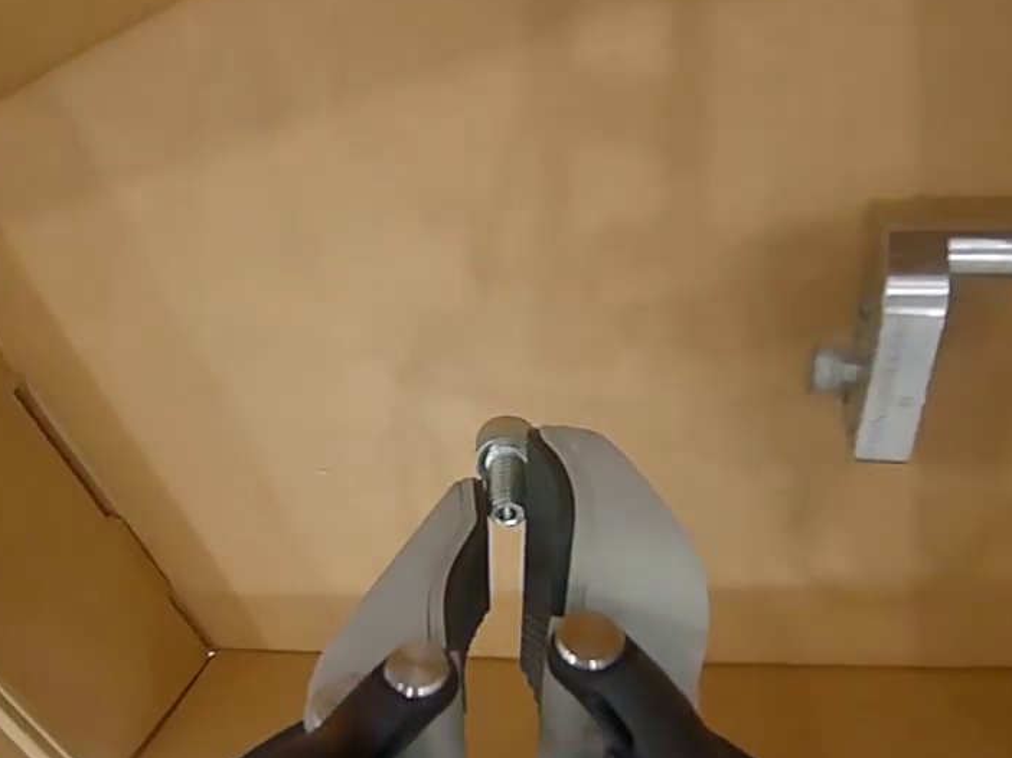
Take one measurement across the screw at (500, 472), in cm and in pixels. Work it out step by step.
Actual size ≈ 1.9 cm
Endpoints: (498, 523), (504, 416)
Apparent size = sqrt((504 - 498)^2 + (523 - 416)^2) = 107 px
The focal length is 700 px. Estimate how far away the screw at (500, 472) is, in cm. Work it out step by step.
Distance = focal length * actual size / apparent size = 700 * 1.9 / 107 = 12.4 cm
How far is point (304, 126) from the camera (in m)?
0.148
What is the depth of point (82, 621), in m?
0.235
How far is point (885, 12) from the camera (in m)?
0.112
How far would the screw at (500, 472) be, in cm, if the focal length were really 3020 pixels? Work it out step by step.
Distance = focal length * actual size / apparent size = 3020 * 1.9 / 107 = 53.6 cm
